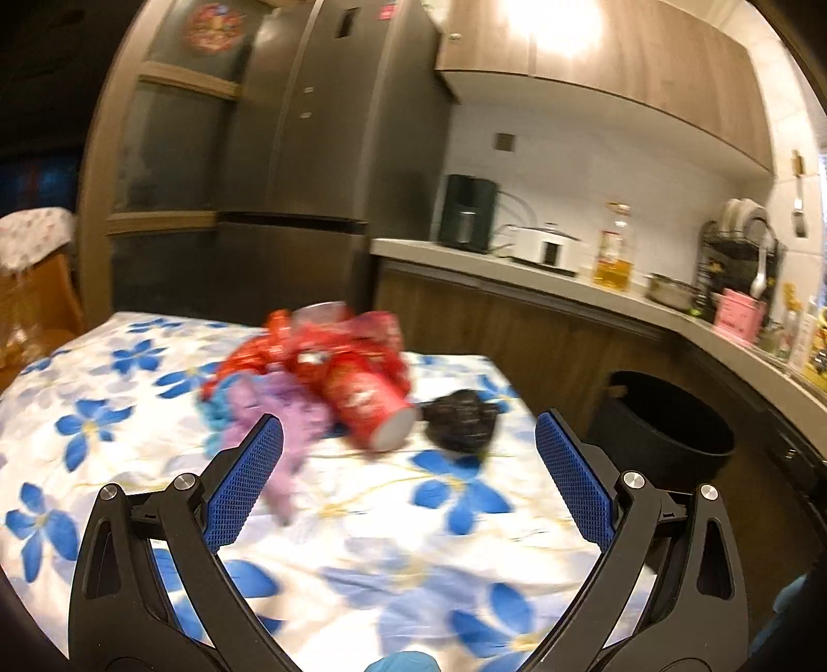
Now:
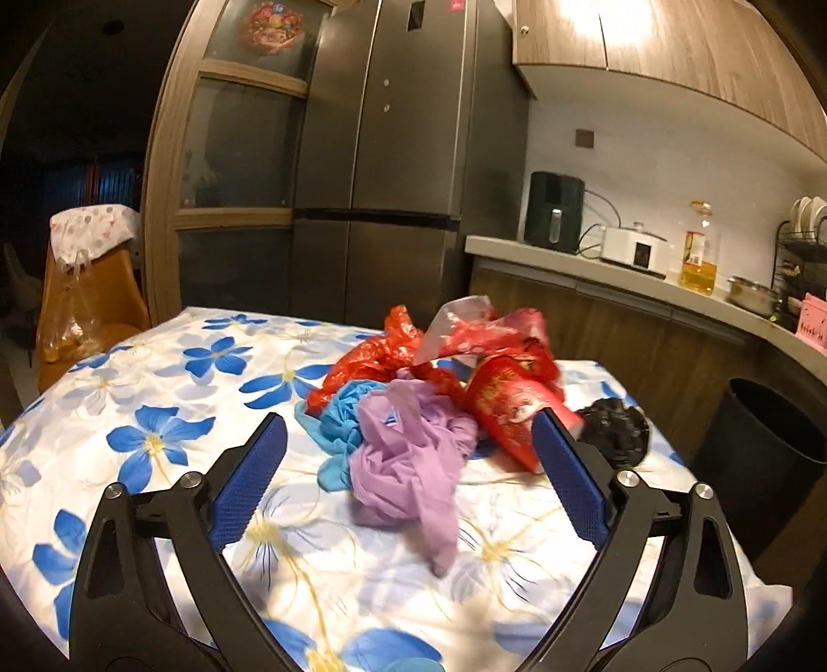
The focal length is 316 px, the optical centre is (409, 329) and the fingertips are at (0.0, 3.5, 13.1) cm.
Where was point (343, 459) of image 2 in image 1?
[221, 434]
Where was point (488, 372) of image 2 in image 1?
[334, 366]
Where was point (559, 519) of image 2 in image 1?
[391, 490]
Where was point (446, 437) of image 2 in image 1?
[299, 417]
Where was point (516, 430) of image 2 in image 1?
[352, 414]
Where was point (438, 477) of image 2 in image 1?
[288, 449]
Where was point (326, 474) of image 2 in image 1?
[210, 446]
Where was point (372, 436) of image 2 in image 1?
[237, 417]
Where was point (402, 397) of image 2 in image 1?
[268, 386]
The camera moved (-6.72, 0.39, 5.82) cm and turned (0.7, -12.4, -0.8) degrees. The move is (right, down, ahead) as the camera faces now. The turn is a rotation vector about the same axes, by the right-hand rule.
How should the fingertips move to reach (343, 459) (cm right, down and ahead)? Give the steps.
Same point in image 1: (221, 434)
Lens distortion: too large to triangulate
Depth: about 20.1 cm
Right of the camera: about -4.5 cm
Down from the camera: about 8.9 cm
Offset = (right, down, depth) - fingertips = (-4.5, 8.9, 20.1) - (0.0, 3.5, 13.1) = (-4.5, 5.4, 7.0) cm
Would the fingertips close on that exact spot? no
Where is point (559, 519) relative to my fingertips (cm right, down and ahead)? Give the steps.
Same point in image 1: (391, 490)
Lens distortion: too large to triangulate
Depth: about 16.8 cm
Right of the camera: about 10.1 cm
Down from the camera: about 12.9 cm
Offset = (right, down, depth) - fingertips = (10.1, 12.9, 16.8) - (0.0, 3.5, 13.1) = (10.1, 9.4, 3.7) cm
Would the fingertips close on that exact spot? no
